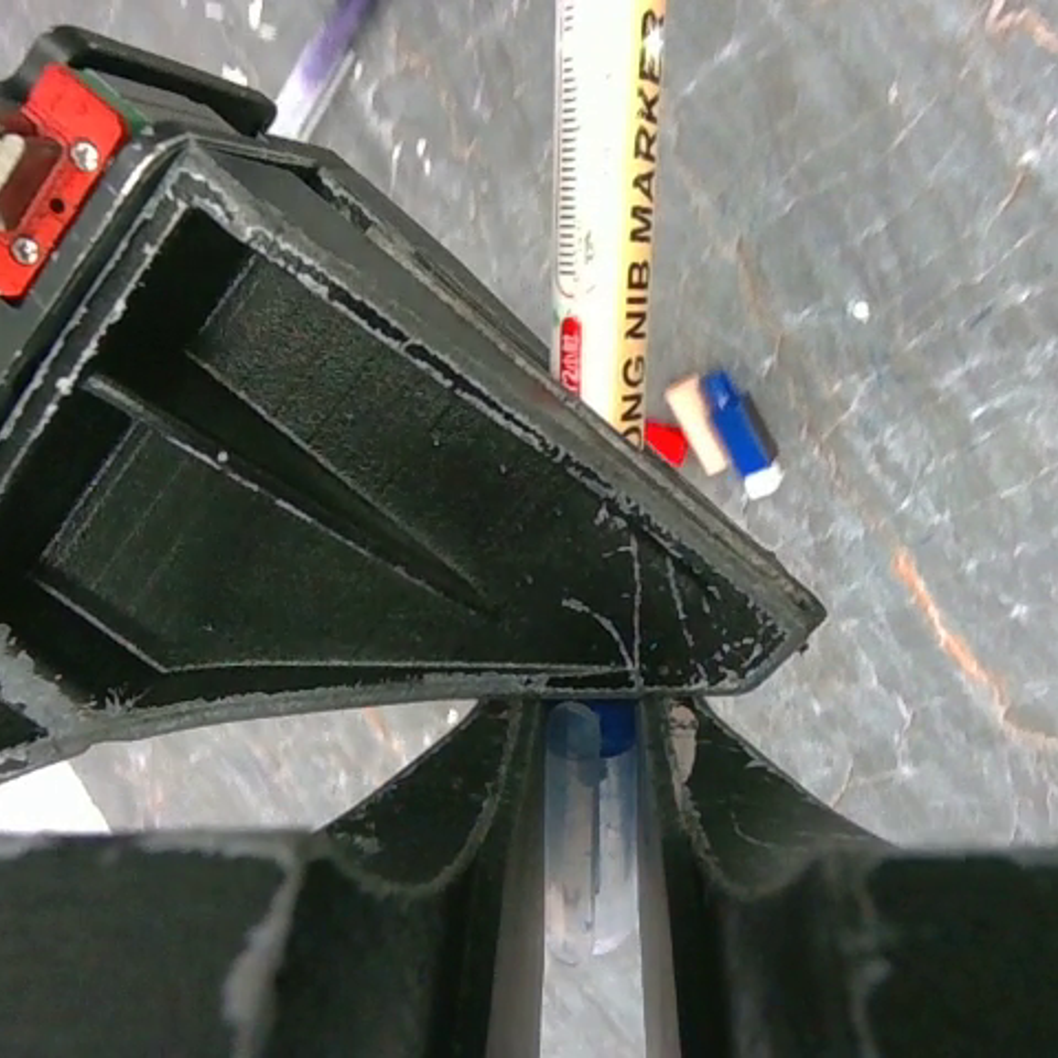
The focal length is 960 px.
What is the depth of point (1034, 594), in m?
0.297
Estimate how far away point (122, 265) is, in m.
0.083
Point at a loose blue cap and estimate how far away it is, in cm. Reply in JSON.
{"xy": [732, 428], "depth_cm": 30.0}
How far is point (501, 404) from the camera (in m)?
0.098
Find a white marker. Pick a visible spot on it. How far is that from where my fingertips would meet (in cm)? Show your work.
Where the fingertips would meet: at (593, 651), depth ≈ 14.9 cm
White marker: at (607, 199), depth ≈ 10.4 cm
Ahead = object depth - fingertip depth = 10.4 - 14.9 = -4.5 cm
Right of the fingertips ≈ 0.2 cm
Down from the fingertips ≈ -5.5 cm
Straight-line distance = √(ahead² + right² + down²) = √((-4.5)² + 0.2² + (-5.5)²) = 7.1 cm
